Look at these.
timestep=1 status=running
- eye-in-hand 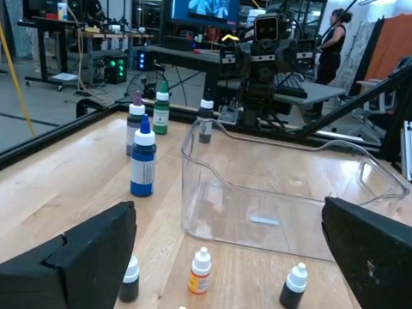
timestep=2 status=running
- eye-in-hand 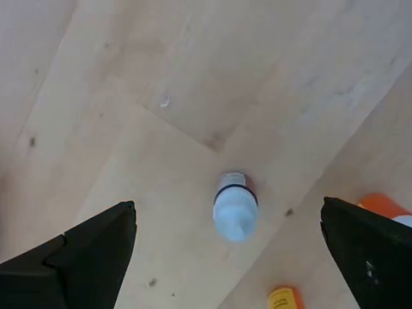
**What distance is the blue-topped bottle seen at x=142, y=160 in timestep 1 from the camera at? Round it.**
Approximately 38 centimetres.

